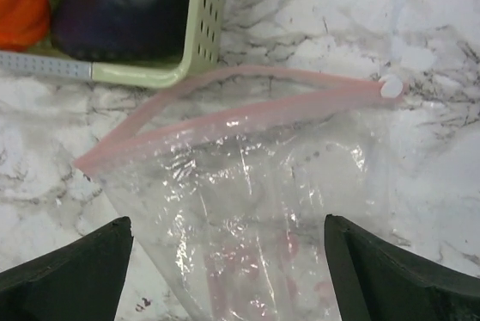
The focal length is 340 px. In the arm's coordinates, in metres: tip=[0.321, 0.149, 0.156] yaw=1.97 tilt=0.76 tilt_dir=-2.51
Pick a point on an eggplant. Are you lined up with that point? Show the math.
Eggplant: at (116, 15)
Spot straight below the gripper: (272, 180)
Error right in the picture ≈ -0.089 m
Error up in the picture ≈ 0.115 m
Picture right, in the arm's axes = (cos(yaw), sin(yaw)) = (cos(1.97), sin(1.97)) = (-0.389, 0.921)
Picture up, in the arm's axes = (-sin(yaw), cos(yaw)) = (-0.921, -0.389)
Move = error right × picture right + error up × picture up = -0.089 × (-0.389, 0.921) + 0.115 × (-0.921, -0.389) = (-0.071, -0.127) m
Target = tip + move = (0.321, 0.149) + (-0.071, -0.127) = (0.250, 0.022) m
Distance to move = √((-0.071)² + (-0.127)²) = 0.145 m
Lined up (within 0.02 m)? 0.145 ≥ 0.02, so no
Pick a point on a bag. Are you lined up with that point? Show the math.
Bag: at (227, 190)
Spot straight below the gripper: (272, 180)
Error right in the picture ≈ -0.040 m
Error up in the picture ≈ -0.010 m
Picture right, in the arm's axes = (cos(yaw), sin(yaw)) = (cos(1.97), sin(1.97)) = (-0.389, 0.921)
Picture up, in the arm's axes = (-sin(yaw), cos(yaw)) = (-0.921, -0.389)
Move = error right × picture right + error up × picture up = -0.040 × (-0.389, 0.921) + (-0.010) × (-0.921, -0.389) = (0.025, -0.033) m
Target = tip + move = (0.321, 0.149) + (0.025, -0.033) = (0.346, 0.116) m
Distance to move = √(0.025² + (-0.033)²) = 0.041 m
Lined up (within 0.02 m)? 0.041 ≥ 0.02, so no
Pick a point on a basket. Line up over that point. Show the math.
Basket: at (42, 60)
Spot straight below the gripper: (272, 180)
Error right in the picture ≈ -0.137 m
Error up in the picture ≈ 0.088 m
Picture right, in the arm's axes = (cos(yaw), sin(yaw)) = (cos(1.97), sin(1.97)) = (-0.389, 0.921)
Picture up, in the arm's axes = (-sin(yaw), cos(yaw)) = (-0.921, -0.389)
Move = error right × picture right + error up × picture up = -0.137 × (-0.389, 0.921) + 0.088 × (-0.921, -0.389) = (-0.028, -0.160) m
Target = tip + move = (0.321, 0.149) + (-0.028, -0.160) = (0.293, -0.011) m
Distance to move = √((-0.028)² + (-0.160)²) = 0.162 m
Already lined up (within 0.02 m)? 0.162 ≥ 0.02, so no
